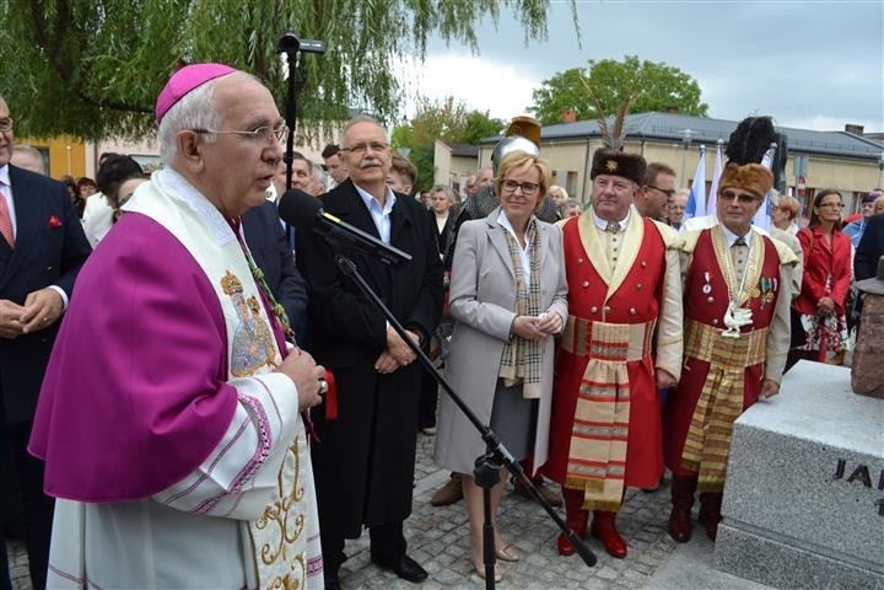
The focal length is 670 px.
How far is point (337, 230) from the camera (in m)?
1.945
